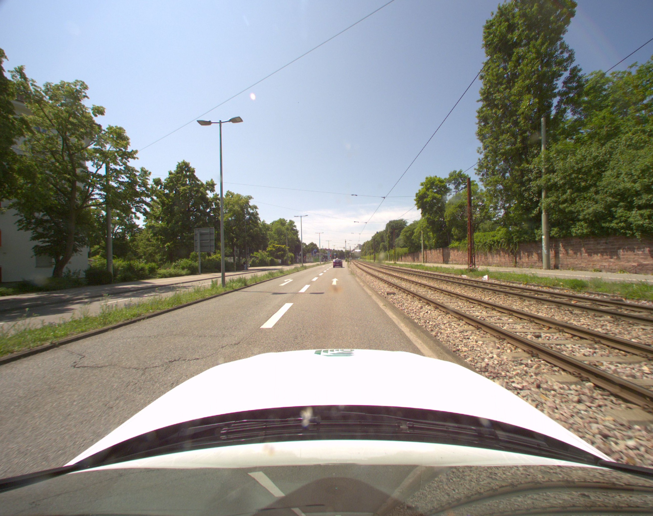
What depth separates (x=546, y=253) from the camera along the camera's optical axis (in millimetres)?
16593

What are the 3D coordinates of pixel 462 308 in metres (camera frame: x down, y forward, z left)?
(1.38, 6.59, -3.53)

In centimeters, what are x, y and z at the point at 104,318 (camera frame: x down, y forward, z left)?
(142, 566, 524)

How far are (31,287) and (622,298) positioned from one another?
91.1 ft

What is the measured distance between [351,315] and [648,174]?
15.8 m

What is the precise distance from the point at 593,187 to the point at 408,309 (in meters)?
15.3

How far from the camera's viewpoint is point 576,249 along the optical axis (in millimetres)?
15156

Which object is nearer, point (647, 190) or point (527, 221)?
point (647, 190)

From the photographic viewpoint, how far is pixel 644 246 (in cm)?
1172

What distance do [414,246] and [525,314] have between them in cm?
4476

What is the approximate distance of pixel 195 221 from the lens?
124ft

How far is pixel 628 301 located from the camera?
7086mm

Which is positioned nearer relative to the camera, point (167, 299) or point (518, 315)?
point (518, 315)

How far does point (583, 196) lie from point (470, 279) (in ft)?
24.7

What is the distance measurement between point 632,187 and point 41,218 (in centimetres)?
3449

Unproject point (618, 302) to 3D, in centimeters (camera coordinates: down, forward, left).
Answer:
(119, 637, -750)

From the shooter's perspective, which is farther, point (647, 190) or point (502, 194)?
point (502, 194)

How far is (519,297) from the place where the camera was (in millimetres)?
7662

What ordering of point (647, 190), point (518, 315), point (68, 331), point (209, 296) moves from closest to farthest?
point (68, 331), point (518, 315), point (209, 296), point (647, 190)

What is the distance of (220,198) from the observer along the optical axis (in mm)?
12380

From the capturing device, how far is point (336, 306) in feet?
24.3

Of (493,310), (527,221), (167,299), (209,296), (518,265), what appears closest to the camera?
(493,310)

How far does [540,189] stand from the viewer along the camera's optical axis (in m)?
16.4
